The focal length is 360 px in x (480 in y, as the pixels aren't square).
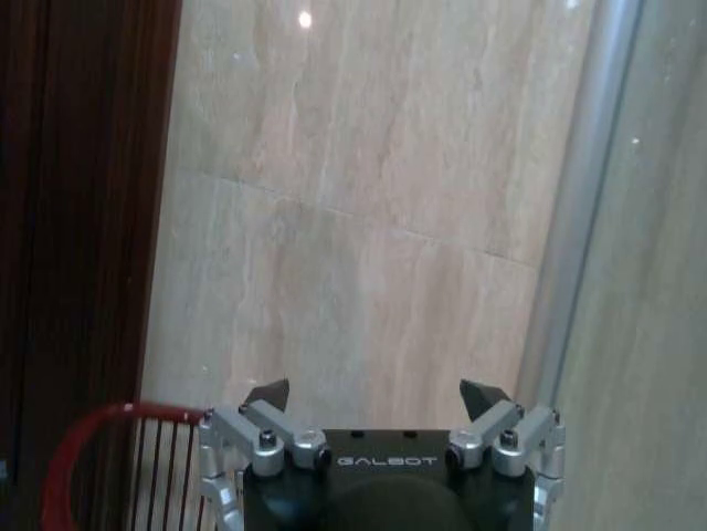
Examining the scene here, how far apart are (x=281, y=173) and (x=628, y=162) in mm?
451

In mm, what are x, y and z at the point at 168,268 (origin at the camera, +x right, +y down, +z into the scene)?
(-233, -3, 441)

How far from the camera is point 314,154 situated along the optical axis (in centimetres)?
44.6

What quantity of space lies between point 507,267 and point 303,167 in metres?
0.292

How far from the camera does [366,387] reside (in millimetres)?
486

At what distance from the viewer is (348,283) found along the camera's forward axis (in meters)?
0.468

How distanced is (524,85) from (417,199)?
7.07 inches

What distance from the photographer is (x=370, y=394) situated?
488 mm

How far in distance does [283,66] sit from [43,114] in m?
0.351

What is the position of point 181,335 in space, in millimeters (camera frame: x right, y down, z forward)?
(-222, 60, 451)

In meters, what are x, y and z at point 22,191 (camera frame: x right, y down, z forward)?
(-0.474, -0.085, 0.504)

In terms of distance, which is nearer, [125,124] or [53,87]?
[125,124]

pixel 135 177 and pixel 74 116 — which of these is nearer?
pixel 135 177

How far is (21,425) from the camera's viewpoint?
55.2cm

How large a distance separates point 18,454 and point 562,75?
2.959 ft

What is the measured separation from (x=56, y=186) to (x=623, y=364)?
32.55 inches

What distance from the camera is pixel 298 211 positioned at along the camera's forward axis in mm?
451

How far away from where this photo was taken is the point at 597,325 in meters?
0.500

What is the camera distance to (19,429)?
1.813 feet

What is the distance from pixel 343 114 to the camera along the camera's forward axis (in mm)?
445

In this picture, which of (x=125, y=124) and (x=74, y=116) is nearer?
(x=125, y=124)
